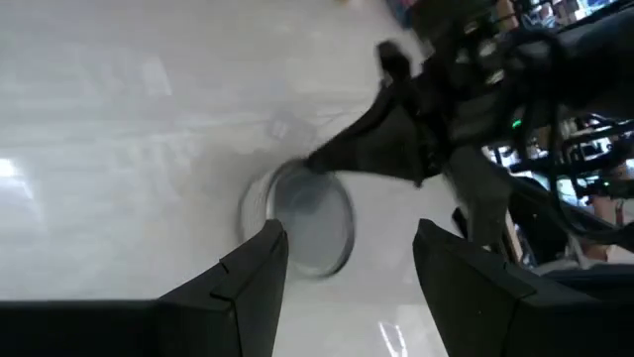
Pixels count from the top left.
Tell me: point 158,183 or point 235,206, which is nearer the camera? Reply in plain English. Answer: Looks like point 158,183.
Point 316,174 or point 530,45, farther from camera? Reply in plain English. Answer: Looks like point 316,174.
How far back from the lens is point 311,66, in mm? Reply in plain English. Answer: Roughly 315mm.
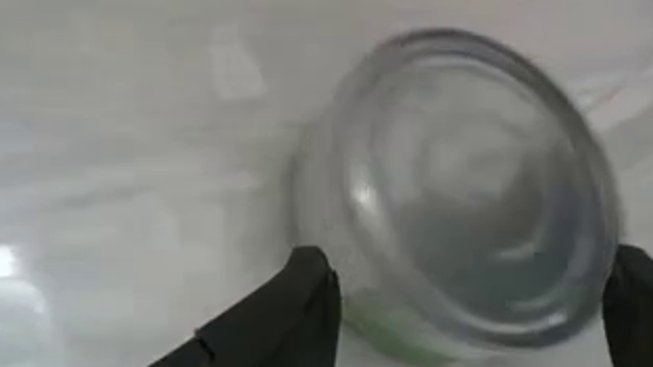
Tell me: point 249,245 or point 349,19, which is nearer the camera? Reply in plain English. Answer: Looks like point 249,245.
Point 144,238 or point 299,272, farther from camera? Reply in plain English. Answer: Looks like point 144,238.
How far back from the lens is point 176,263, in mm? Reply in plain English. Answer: Roughly 157mm.
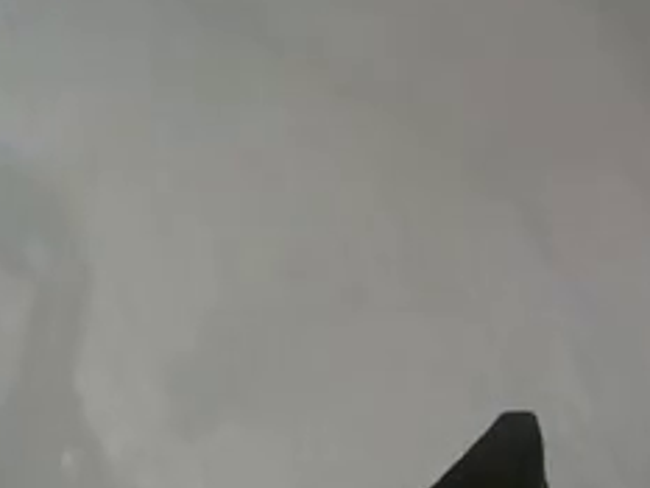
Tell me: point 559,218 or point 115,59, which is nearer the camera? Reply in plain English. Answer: Looks like point 559,218.
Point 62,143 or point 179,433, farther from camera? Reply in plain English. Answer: Looks like point 62,143.
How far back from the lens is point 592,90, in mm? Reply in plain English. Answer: Roughly 211mm.
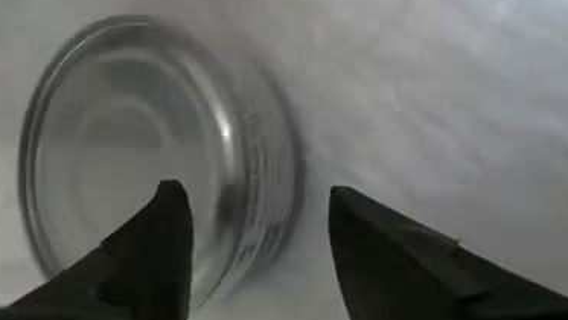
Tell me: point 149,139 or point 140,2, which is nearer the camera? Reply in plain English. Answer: Looks like point 149,139.
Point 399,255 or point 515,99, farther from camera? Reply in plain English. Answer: Looks like point 515,99.
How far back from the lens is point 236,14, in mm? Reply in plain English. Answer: Roughly 151mm.
